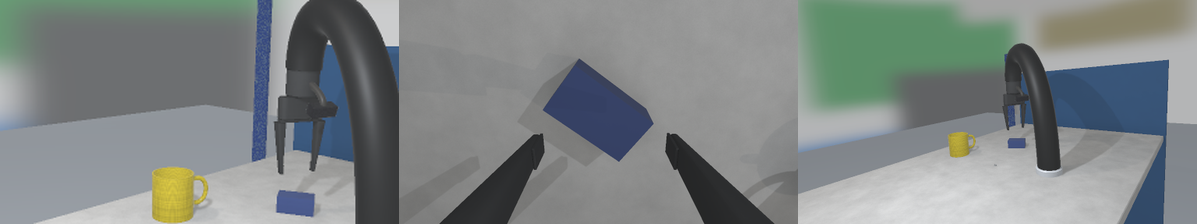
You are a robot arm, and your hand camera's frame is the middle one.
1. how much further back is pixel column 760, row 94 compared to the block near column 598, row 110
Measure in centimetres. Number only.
3.2
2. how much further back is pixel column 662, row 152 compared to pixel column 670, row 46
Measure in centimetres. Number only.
3.7
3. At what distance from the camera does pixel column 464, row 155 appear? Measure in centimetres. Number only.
26.3
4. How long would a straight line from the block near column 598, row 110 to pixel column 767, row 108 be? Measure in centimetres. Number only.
16.8
